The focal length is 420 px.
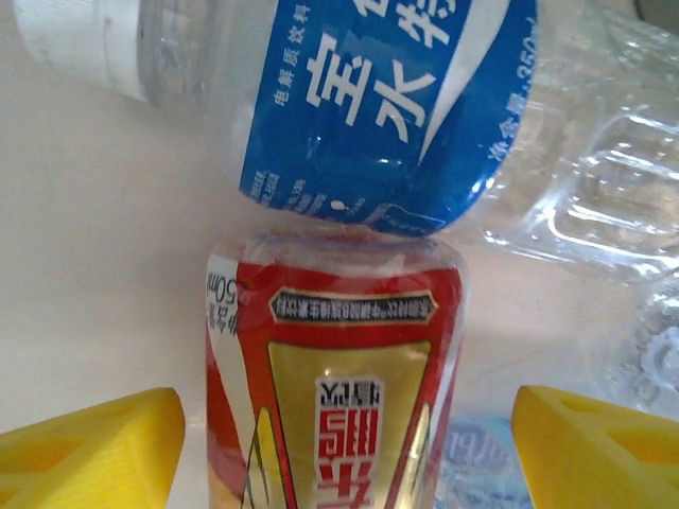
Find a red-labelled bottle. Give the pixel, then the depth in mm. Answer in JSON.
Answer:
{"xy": [334, 350], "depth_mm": 78}

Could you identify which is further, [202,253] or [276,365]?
[202,253]

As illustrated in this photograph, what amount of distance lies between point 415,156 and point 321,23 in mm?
26

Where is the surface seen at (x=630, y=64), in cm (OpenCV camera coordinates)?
(10.2, -6.6, 14.4)

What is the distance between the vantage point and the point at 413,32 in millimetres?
65

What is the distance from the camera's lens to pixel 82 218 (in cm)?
11.7

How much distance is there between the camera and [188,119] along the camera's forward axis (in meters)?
0.119

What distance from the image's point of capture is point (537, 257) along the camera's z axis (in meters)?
0.151

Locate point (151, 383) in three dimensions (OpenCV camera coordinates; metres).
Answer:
(-0.059, 0.040, 0.128)

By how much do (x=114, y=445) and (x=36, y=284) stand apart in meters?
0.072

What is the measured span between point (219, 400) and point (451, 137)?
0.225ft

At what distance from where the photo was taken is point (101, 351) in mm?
124

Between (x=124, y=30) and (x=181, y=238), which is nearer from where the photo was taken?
(x=124, y=30)

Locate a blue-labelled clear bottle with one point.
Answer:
(393,106)

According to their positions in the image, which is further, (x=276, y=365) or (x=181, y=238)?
(x=181, y=238)

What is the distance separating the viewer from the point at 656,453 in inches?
2.75

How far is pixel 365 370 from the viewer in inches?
3.17

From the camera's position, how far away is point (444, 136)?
0.071 m

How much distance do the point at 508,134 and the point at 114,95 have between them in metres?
0.103
